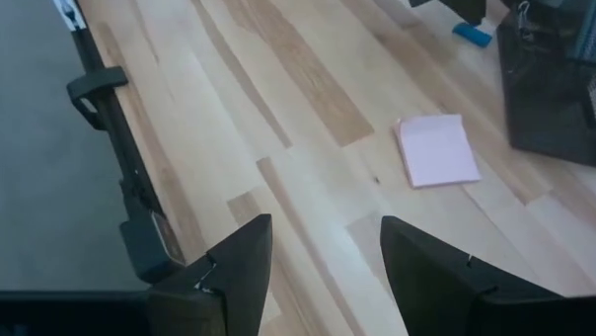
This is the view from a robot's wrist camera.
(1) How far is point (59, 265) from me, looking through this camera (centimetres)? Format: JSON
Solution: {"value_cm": 101.6}
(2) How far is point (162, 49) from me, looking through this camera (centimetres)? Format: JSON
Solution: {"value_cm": 38.8}
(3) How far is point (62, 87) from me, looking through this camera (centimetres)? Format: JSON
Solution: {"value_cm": 133.7}
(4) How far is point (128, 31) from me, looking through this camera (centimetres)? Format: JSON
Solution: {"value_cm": 39.8}
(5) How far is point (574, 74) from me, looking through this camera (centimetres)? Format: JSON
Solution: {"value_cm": 37.4}
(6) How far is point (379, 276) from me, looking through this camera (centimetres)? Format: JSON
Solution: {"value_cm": 28.3}
